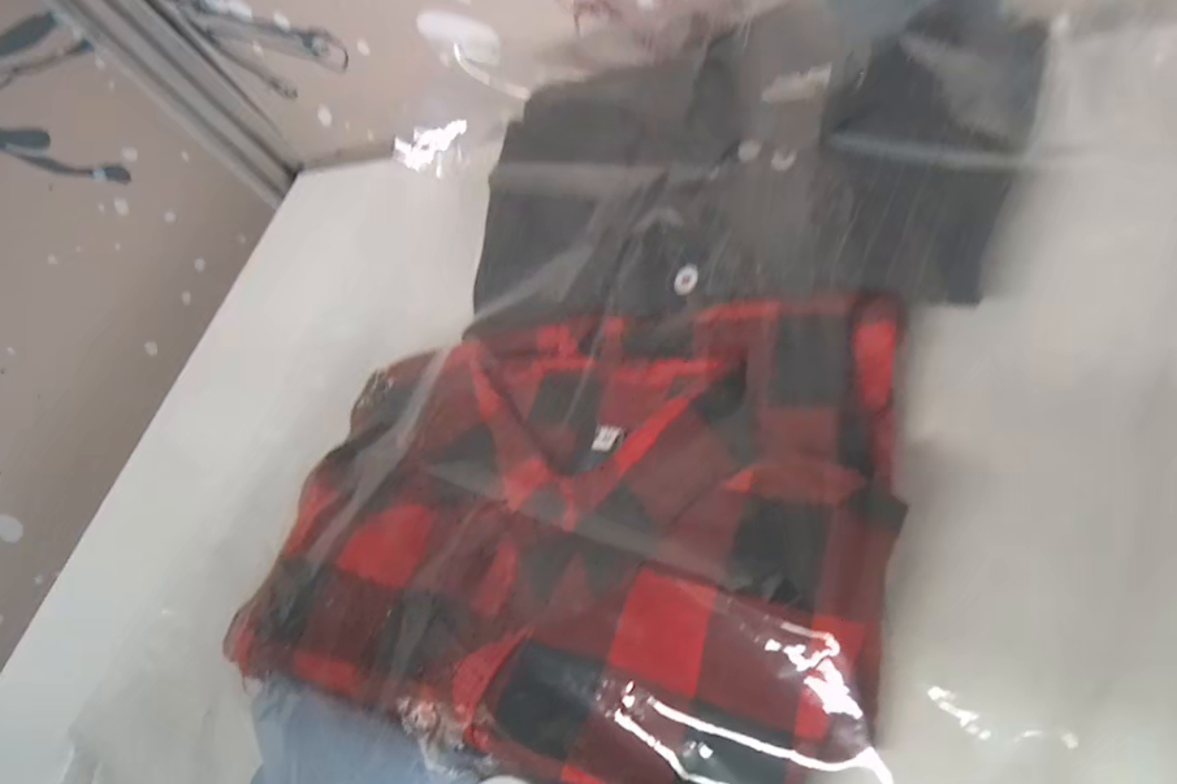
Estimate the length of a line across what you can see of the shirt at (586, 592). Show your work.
Physical size ≈ 18.8 cm
Edge pixels: (519, 771), (693, 312)
Apparent size = √((693 − 519)² + (771 − 312)²) = 491 px
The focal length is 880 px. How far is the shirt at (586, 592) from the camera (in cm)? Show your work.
Depth = focal length × physical size ÷ apparent size = 880 × 18.8 ÷ 491 = 33.7 cm
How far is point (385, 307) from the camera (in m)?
0.558
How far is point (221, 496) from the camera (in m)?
0.542
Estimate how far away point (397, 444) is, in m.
0.434
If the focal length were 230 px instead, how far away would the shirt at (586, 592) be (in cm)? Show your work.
Depth = focal length × physical size ÷ apparent size = 230 × 18.8 ÷ 491 = 8.8 cm
